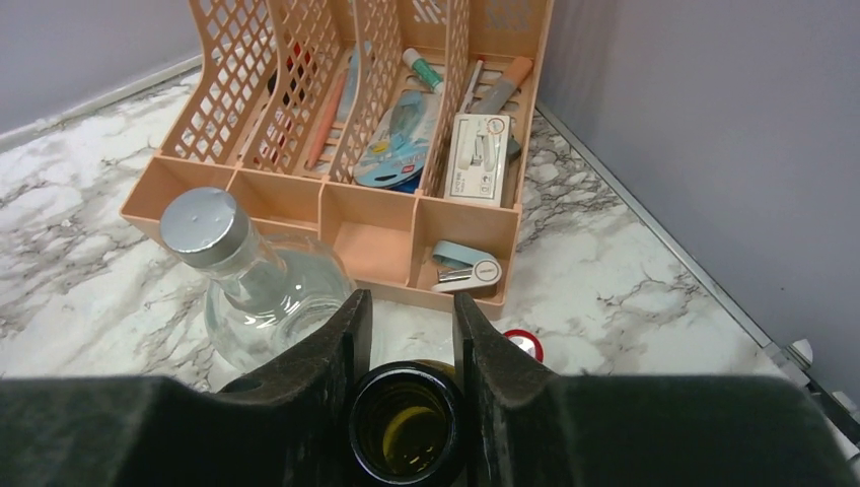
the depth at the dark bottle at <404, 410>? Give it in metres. 0.103 metres.
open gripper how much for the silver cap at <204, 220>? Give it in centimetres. 3.1 centimetres.
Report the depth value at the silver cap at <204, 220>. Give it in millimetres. 181 millimetres.
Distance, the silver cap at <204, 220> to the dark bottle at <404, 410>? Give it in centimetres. 12.7 centimetres.
